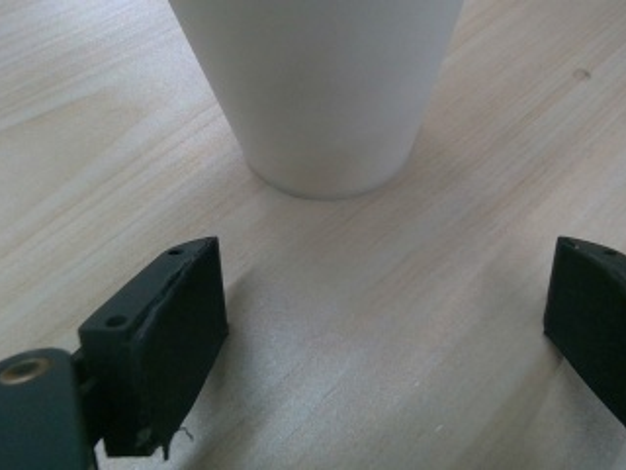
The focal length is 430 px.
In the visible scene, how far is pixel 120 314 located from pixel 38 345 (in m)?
0.059

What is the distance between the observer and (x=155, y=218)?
12.3 cm

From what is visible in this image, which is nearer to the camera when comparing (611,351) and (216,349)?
(611,351)

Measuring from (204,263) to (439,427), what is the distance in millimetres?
62

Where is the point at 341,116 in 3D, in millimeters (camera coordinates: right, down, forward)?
(6, -25, 91)

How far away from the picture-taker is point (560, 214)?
11.5cm

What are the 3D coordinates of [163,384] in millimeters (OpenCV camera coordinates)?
(-23, 23, 68)

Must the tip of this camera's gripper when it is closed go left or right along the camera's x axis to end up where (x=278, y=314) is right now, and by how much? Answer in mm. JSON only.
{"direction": "left", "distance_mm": 26}

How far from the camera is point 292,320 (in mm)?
106

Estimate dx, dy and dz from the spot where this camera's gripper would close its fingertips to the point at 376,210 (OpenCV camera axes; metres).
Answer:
(0.000, -0.014, 0.007)

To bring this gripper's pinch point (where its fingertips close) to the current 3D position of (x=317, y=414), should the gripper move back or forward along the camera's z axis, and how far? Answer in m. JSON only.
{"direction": "back", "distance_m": 0.018}

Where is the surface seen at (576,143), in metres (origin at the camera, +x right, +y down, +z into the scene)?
(0.082, -0.029, 0.126)

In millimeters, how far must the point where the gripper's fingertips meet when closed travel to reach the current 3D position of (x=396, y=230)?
11

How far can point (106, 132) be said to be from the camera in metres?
0.140

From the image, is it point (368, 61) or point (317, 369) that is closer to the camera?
point (368, 61)

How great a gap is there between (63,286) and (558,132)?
0.493 ft

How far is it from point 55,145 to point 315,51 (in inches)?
4.04

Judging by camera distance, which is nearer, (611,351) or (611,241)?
(611,351)

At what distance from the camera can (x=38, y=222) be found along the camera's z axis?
12.4 centimetres

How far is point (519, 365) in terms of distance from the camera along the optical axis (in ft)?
0.317

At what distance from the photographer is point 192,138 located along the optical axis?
13.6cm

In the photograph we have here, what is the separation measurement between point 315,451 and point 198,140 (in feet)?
0.313

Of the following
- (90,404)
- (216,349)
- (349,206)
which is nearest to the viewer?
(90,404)

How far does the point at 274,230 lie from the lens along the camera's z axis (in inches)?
4.66

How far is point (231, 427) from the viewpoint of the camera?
3.74 inches

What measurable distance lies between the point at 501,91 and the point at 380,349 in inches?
3.85

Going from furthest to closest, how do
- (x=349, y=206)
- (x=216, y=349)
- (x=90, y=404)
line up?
1. (x=349, y=206)
2. (x=216, y=349)
3. (x=90, y=404)
